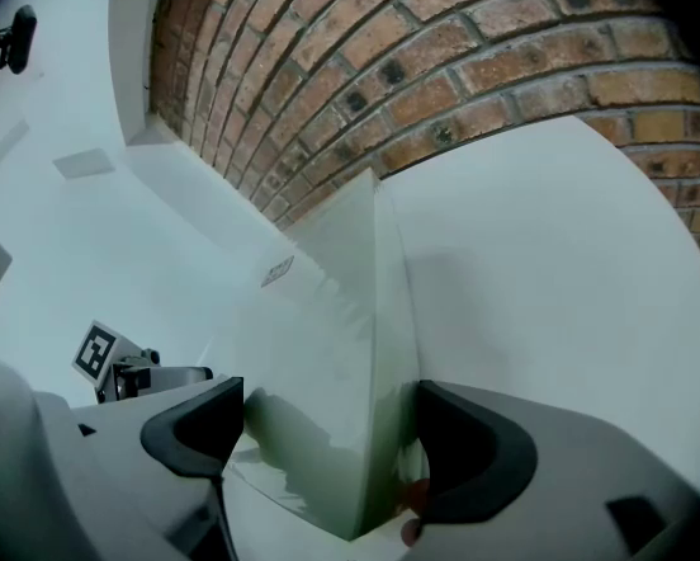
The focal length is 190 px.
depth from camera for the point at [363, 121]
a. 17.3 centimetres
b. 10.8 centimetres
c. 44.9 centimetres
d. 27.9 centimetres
d. 27.9 centimetres
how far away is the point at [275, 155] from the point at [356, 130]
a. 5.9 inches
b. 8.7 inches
b. 8.7 inches
